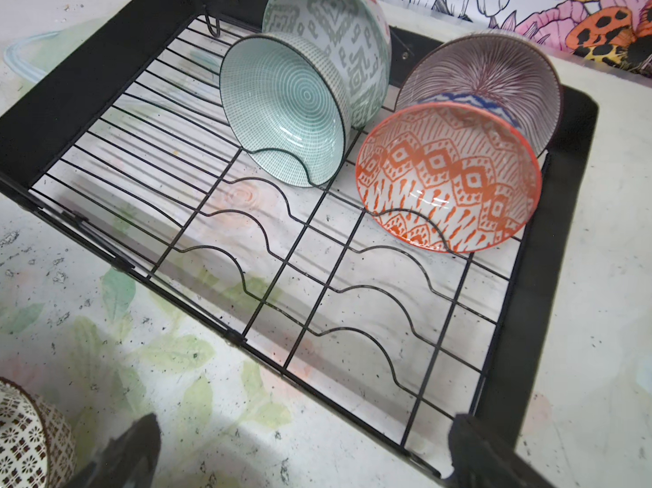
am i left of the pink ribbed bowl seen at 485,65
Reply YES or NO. YES
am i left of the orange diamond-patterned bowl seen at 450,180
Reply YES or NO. YES
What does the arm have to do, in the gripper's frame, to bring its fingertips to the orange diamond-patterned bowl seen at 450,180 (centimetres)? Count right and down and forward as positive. (12, -4, 18)
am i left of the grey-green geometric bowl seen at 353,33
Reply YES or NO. YES
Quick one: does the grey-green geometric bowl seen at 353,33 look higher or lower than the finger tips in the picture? higher
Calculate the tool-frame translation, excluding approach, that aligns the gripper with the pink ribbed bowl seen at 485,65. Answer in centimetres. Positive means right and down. (14, -11)
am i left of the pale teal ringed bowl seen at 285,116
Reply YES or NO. NO
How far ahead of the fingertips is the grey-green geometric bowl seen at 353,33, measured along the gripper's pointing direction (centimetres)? 26
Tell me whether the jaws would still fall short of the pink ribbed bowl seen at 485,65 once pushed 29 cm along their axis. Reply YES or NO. NO
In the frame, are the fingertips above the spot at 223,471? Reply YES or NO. YES
